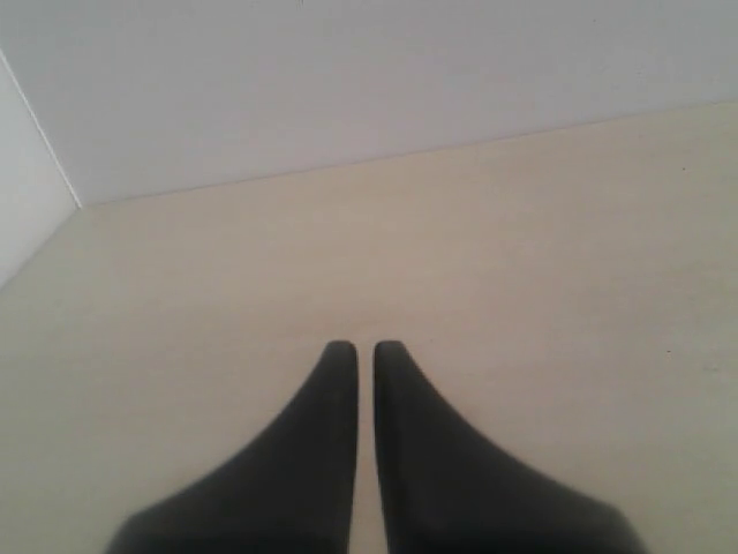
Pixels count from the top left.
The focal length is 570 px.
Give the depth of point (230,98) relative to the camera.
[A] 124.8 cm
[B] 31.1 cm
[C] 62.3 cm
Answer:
C
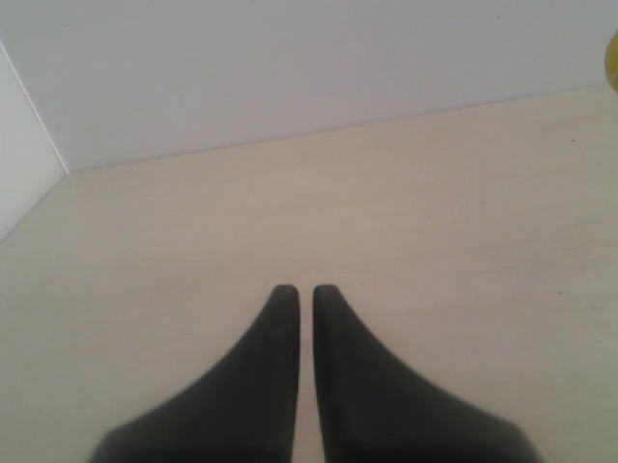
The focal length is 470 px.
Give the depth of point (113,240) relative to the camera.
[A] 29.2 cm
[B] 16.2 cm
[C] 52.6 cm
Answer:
C
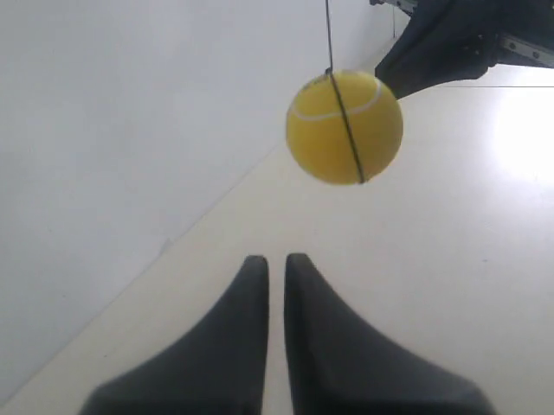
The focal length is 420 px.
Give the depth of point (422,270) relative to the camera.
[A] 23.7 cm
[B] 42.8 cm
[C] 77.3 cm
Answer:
B
